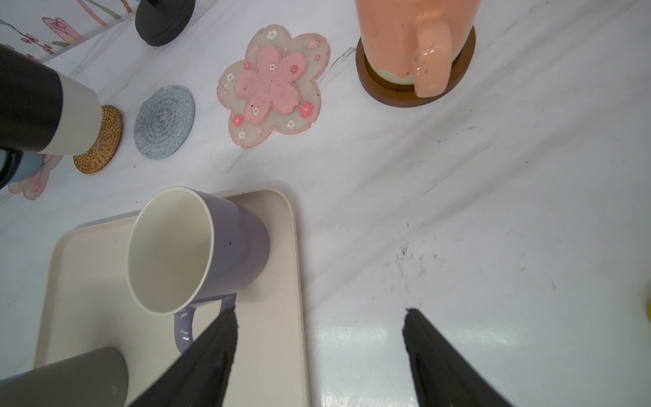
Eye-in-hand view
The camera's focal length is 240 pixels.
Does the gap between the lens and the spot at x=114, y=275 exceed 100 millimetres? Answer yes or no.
yes
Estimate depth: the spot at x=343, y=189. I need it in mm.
234
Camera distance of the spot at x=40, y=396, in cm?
20.9
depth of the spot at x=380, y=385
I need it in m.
0.200
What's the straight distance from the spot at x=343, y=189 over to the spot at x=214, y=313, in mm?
183
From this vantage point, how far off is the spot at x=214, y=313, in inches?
9.9
